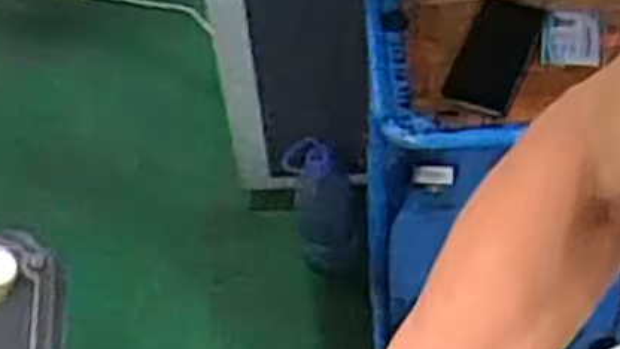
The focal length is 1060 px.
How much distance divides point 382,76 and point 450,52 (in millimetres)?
84

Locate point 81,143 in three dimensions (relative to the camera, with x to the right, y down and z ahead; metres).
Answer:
(-0.391, -0.053, 1.871)

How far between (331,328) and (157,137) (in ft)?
1.53

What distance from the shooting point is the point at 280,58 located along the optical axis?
66.46 inches

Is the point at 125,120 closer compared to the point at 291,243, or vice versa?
the point at 291,243

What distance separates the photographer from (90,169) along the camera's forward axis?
1958 mm

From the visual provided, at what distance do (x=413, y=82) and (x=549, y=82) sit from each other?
144 millimetres

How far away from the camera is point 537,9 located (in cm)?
117.1

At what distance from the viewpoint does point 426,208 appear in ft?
4.79

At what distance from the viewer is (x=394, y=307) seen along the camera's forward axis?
146.1 centimetres

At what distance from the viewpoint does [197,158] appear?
1.91 metres

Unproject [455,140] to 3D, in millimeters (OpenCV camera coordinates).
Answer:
(151, -35, 1097)

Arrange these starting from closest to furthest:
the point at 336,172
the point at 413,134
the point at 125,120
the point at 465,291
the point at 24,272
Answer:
the point at 465,291, the point at 24,272, the point at 413,134, the point at 336,172, the point at 125,120

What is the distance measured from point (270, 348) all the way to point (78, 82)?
1.817ft

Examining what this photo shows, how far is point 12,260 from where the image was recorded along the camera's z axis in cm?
77.3

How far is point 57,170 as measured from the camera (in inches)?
76.61

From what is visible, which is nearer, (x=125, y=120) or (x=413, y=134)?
(x=413, y=134)

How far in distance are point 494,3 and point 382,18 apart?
12.7 centimetres

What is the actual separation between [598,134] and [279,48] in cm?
126.4

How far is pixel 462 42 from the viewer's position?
1151 mm

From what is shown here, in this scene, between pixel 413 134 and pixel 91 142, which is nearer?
pixel 413 134

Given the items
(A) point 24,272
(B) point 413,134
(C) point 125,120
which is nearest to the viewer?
(A) point 24,272

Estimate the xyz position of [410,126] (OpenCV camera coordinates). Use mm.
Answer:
(105, -51, 1103)
